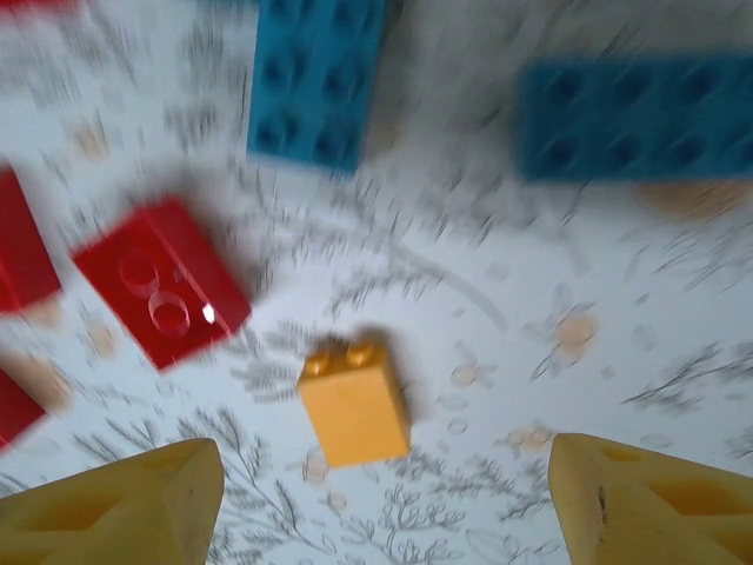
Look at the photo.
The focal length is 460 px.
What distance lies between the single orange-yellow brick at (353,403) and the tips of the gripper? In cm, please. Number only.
6.8
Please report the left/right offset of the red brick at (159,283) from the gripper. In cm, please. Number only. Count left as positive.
7.0
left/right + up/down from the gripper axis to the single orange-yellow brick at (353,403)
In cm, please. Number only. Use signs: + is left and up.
[1.0, -3.4]
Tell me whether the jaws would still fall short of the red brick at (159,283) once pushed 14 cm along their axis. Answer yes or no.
no
